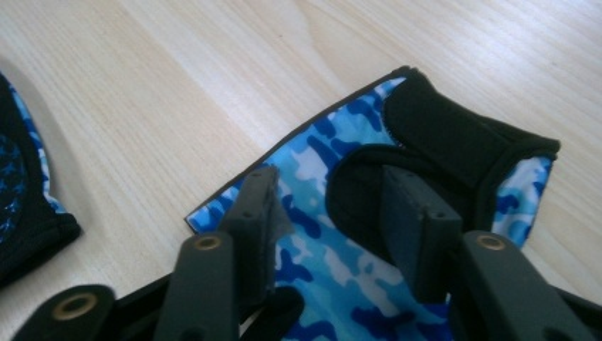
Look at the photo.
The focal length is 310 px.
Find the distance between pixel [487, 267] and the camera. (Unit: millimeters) 59mm
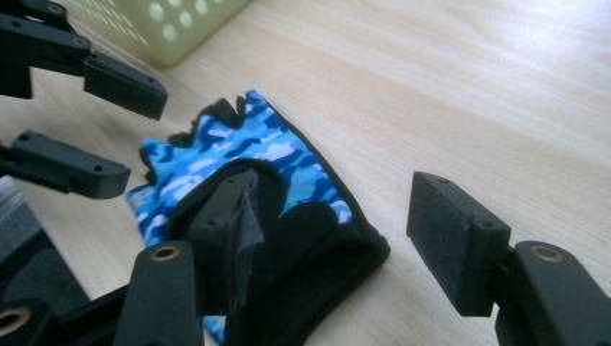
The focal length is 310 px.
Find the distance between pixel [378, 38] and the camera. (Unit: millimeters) 200mm
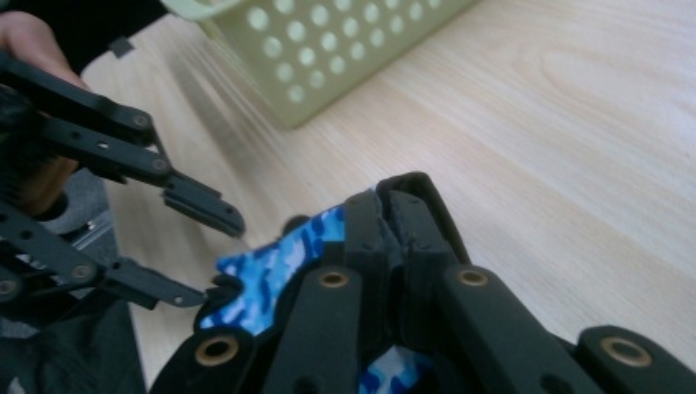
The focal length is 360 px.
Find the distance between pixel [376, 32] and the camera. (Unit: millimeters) 208mm
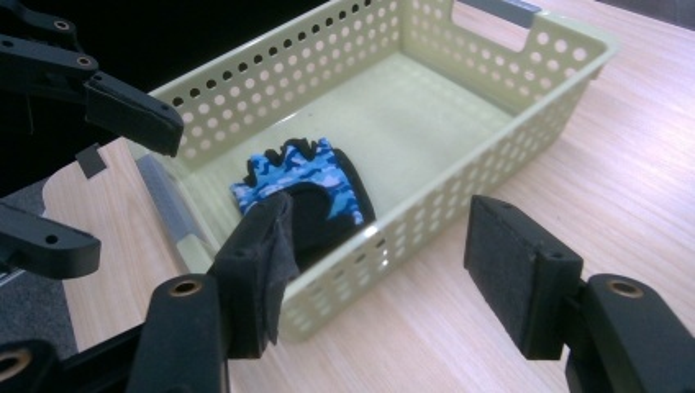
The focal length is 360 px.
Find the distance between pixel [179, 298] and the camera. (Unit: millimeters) 62mm
